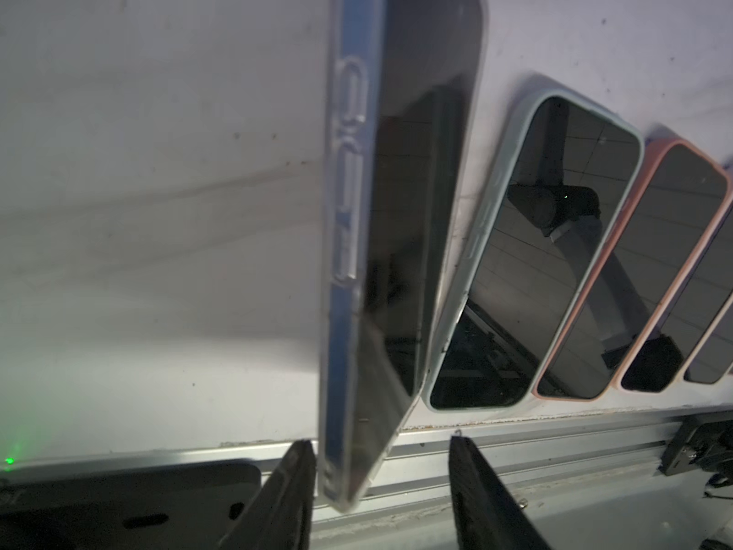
Operator: distance the point at (280, 280) and the point at (513, 153)
Measure in millimeters.
Robot: Around 107 mm
Operator: i need the depth for the point at (580, 356)
Measure in millimeters.
Robot: Around 196 mm
Operator: distance camera the point at (280, 280)
Measure in millimeters.
Robot: Around 122 mm
Operator: What is the distance between the camera and the point at (546, 30), in millimeters?
Robot: Around 116 mm
Operator: Between the point at (190, 500) and the point at (546, 30), how far is it, in millimeters?
Robot: Around 241 mm
Operator: Camera distance of the point at (513, 153), in millimeters?
Robot: Around 128 mm
Operator: How much depth separates the point at (190, 500) from the point at (642, 333), in millimeters?
Robot: Around 63 mm
